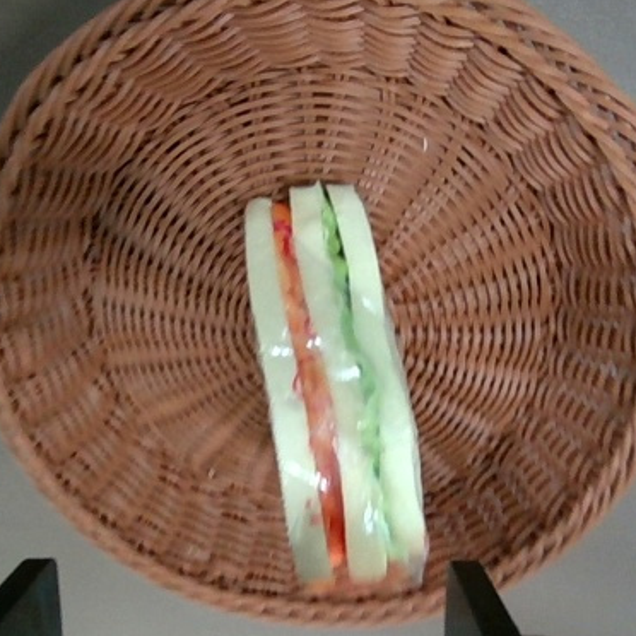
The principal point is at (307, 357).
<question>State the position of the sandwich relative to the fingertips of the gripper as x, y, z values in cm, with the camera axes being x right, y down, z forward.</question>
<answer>(1.9, -5.6, 8.0)</answer>
